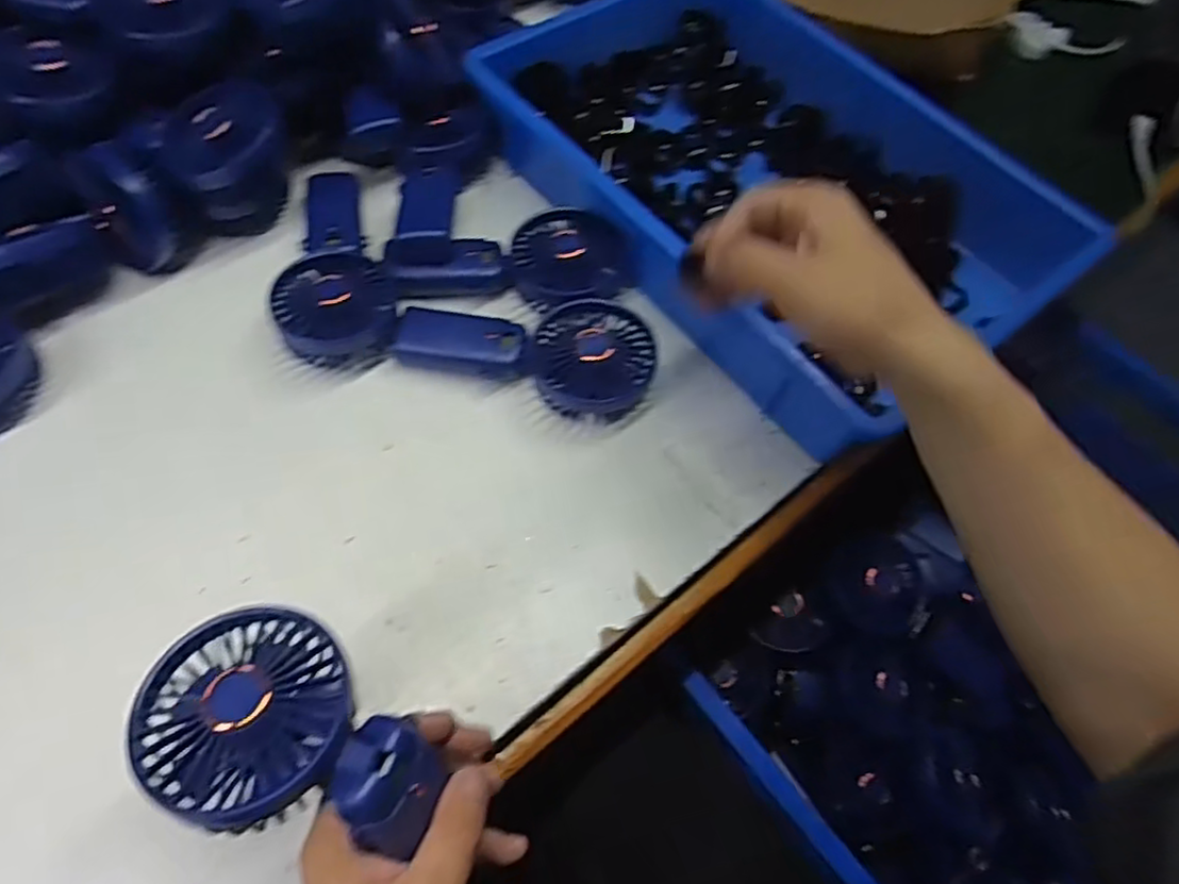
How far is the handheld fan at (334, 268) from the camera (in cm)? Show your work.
Edge pixels: (311, 176), (373, 364)
Physical span ≈ 14.7 cm
Span in pixels = √((373 - 311)² + (364 - 176)²) = 198 px
Focal length ≈ 720 px
Depth = focal length · physical span / span in pixels = 720 · 14.7 / 198 = 53.5 cm
